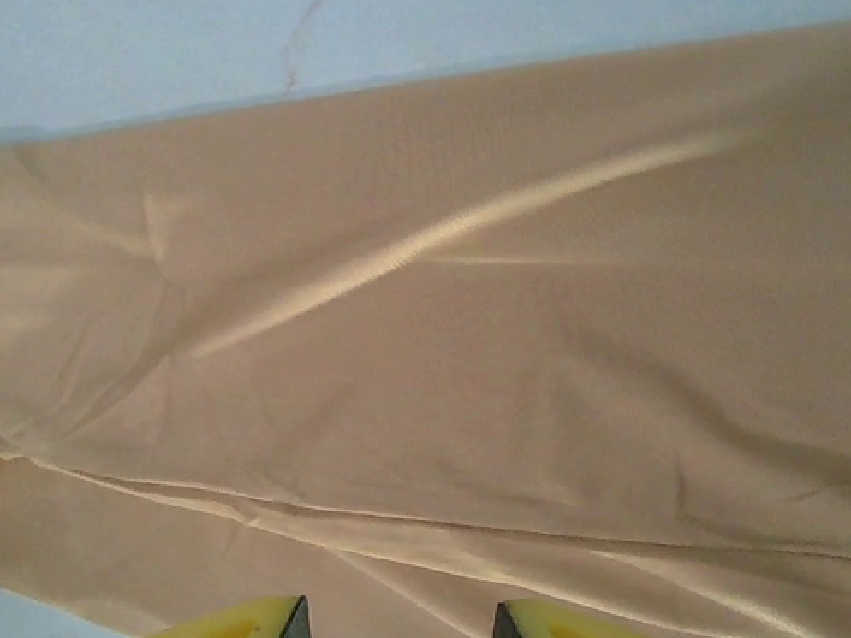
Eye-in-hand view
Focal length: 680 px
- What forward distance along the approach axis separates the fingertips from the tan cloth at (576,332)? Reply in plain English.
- 9.7 centimeters forward.
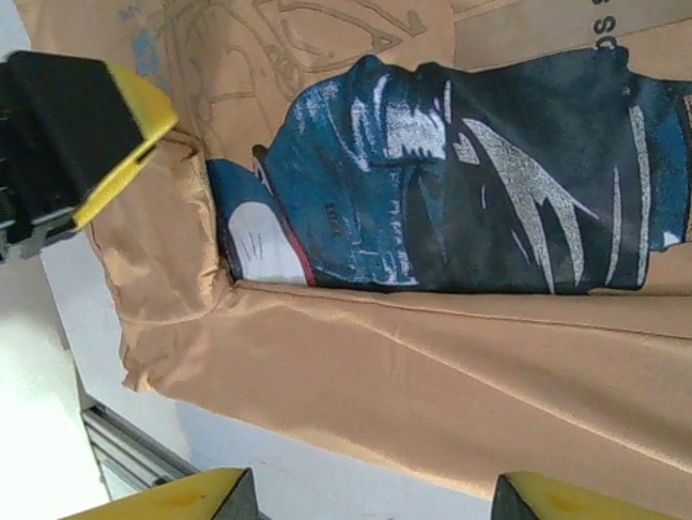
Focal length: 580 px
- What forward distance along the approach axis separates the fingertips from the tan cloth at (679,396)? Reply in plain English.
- 7.6 centimeters forward.
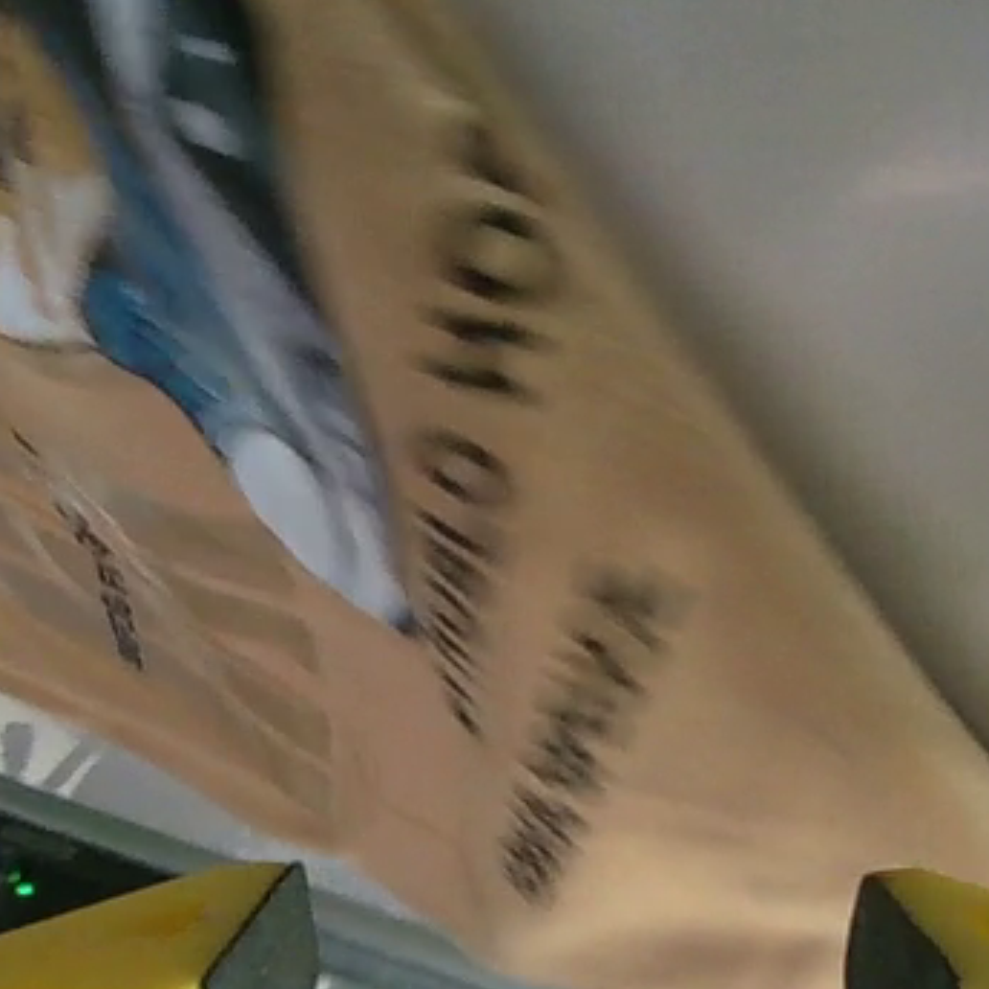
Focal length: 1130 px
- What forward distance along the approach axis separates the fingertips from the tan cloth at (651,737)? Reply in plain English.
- 3.4 centimeters forward.
